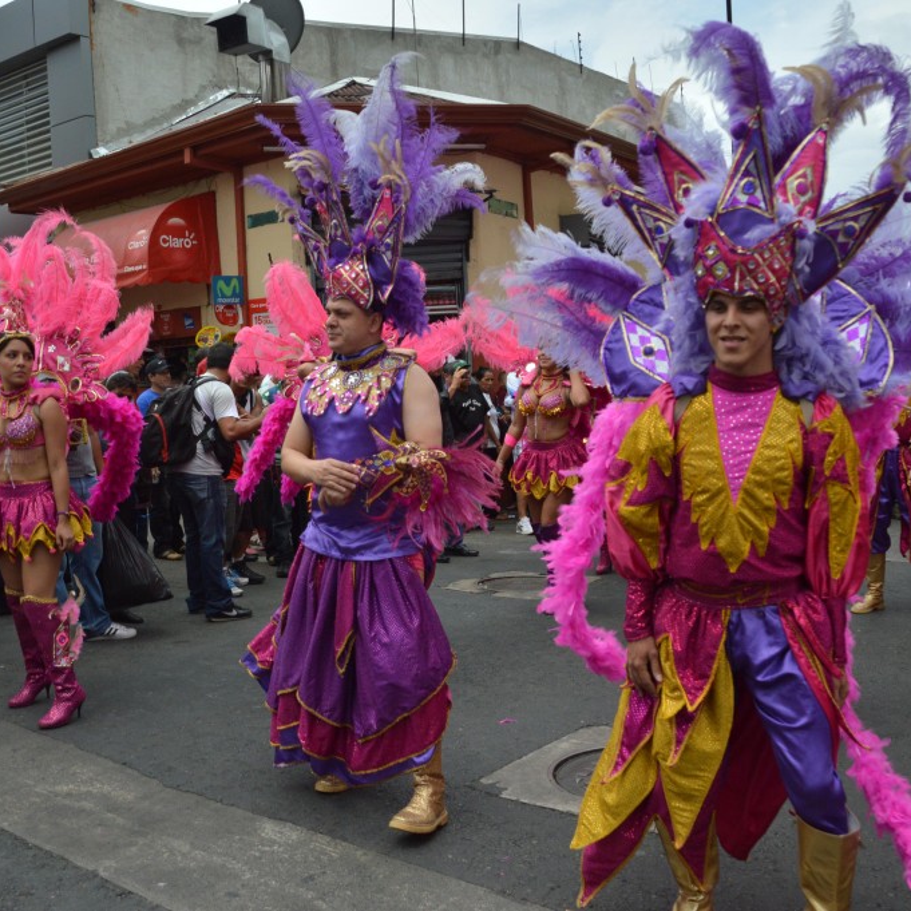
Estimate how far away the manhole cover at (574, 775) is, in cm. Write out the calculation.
Opposite edges: (598, 748), (576, 796)
True size ≈ 22.2 cm
Apparent size = √((598 − 576)² + (796 − 748)²) = 53 px
Focal length ≈ 1050 px
Distance from the camera = focal length × true size / apparent size = 1050 × 22.2 / 53 = 439.8 cm
